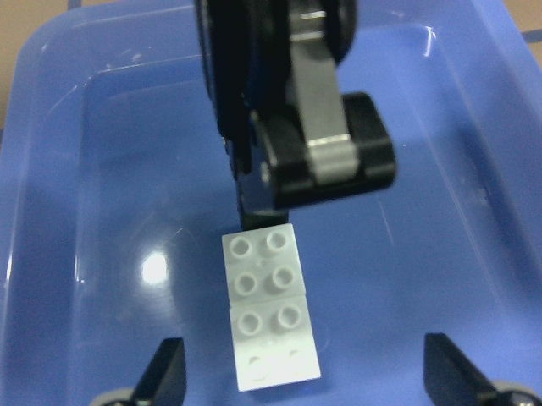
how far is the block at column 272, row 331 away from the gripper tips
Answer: 14 mm
